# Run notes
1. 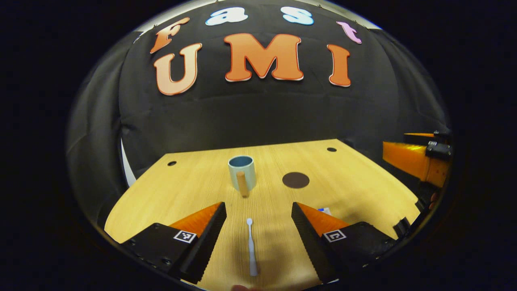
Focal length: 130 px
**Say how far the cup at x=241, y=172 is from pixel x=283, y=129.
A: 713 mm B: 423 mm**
B

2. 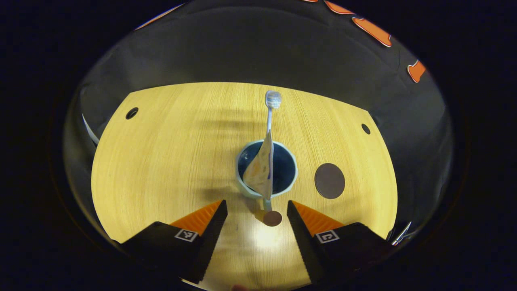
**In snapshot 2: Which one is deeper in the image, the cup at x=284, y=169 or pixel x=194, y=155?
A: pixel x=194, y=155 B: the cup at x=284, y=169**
A

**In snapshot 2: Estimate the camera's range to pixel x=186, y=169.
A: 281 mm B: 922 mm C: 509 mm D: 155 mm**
A

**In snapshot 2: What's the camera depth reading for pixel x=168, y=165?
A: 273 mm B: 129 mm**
A

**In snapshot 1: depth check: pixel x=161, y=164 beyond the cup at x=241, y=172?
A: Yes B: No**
A

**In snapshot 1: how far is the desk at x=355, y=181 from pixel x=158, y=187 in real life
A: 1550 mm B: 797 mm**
B

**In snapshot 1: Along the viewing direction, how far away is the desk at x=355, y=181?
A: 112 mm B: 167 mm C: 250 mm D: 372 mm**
D

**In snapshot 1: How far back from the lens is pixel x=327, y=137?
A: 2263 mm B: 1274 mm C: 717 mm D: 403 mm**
C

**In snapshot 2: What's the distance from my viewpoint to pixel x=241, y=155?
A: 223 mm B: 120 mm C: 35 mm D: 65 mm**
A

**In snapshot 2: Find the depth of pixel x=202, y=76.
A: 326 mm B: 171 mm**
A

